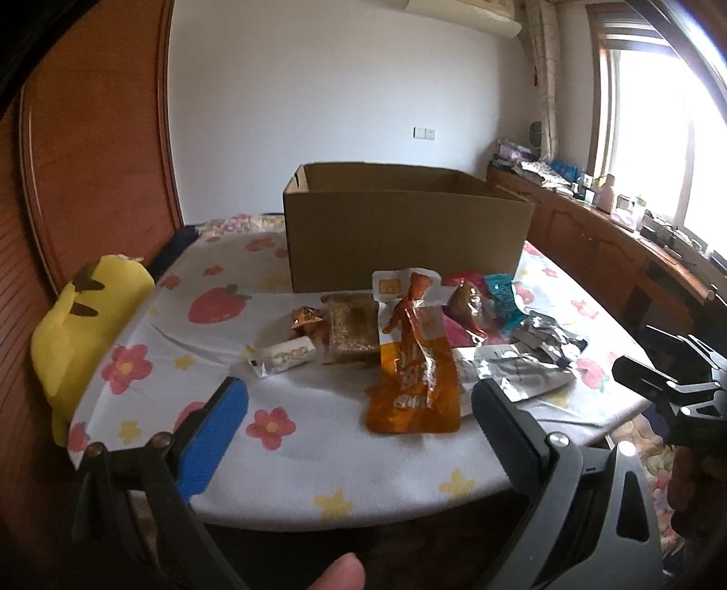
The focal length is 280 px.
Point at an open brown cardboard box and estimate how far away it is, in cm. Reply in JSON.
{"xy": [405, 236], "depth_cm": 30.5}
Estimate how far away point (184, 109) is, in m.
1.362
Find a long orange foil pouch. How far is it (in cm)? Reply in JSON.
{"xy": [416, 377], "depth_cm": 20.3}
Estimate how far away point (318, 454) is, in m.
0.171
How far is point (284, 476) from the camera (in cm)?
15.4
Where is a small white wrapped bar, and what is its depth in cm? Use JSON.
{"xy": [286, 356], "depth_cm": 23.1}
